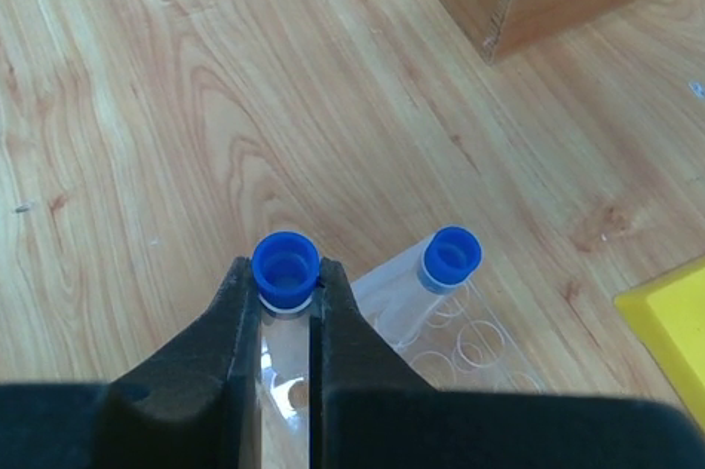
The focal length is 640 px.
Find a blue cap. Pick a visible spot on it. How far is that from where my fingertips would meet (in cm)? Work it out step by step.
Where the fingertips would meet: at (293, 277), depth ≈ 14.9 cm
Blue cap: at (284, 260), depth ≈ 12.6 cm
Forward = object depth − fingertip depth = 12.6 − 14.9 = -2.3 cm
Right of the fingertips ≈ -0.1 cm
Down from the fingertips ≈ -0.6 cm
Distance = √(forward² + right² + down²) = √((-2.3)² + (-0.1)² + (-0.6)²) = 2.4 cm
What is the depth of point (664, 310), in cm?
22.1
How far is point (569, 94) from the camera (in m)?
0.275
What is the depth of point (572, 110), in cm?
27.2
